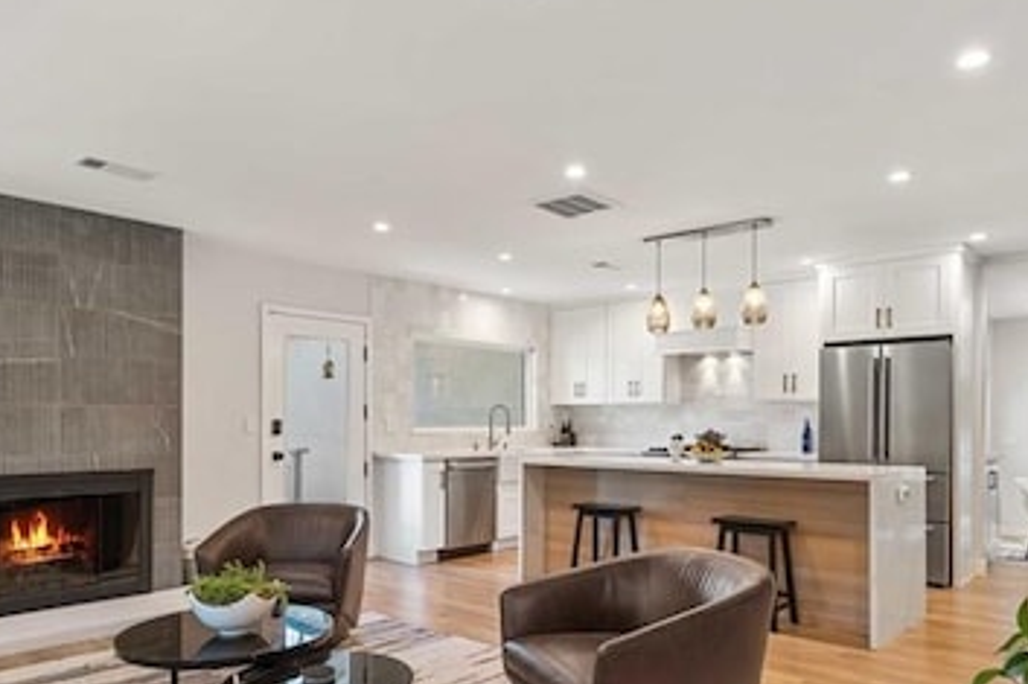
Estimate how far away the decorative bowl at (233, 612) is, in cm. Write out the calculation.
Endpoints: (190, 610), (275, 607)
Real size ≈ 30.1 cm
Size in the image = √((275 - 190)² + (610 - 607)²) = 85 px
Focal length ≈ 800 px
Depth = focal length × real size / size in the image = 800 × 30.1 / 85 = 283.3 cm
